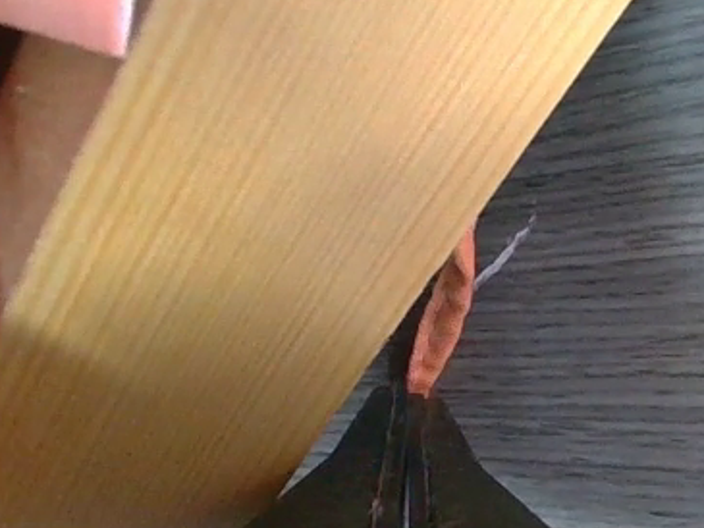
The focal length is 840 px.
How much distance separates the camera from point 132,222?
0.07 meters

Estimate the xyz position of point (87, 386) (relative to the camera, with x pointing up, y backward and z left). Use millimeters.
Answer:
(-12, -81, 25)

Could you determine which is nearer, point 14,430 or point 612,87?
point 14,430

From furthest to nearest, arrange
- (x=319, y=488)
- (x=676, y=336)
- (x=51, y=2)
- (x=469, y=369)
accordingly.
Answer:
1. (x=469, y=369)
2. (x=676, y=336)
3. (x=319, y=488)
4. (x=51, y=2)

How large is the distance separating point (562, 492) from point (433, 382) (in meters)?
0.03

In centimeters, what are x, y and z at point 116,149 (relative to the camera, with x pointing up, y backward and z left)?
(0.9, -7.1, 1.9)

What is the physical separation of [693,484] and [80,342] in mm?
92

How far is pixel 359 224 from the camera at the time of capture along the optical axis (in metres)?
0.08

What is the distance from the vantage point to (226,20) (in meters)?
0.07

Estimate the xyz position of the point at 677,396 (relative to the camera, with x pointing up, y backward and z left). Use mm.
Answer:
(-20, -124, -50)

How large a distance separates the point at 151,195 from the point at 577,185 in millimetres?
81

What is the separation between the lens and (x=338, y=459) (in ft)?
0.35

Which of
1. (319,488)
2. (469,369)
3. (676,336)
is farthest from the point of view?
(469,369)

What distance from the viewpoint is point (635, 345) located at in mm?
128

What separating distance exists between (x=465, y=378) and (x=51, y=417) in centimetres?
8.0

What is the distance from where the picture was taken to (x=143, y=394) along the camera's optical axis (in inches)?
3.30

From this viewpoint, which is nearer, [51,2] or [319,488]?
[51,2]

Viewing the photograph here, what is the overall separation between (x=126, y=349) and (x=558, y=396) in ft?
0.26

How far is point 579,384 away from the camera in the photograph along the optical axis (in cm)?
13.3

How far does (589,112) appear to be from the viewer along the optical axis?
0.13 metres

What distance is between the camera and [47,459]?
8.3cm

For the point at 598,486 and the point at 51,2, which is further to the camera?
the point at 598,486
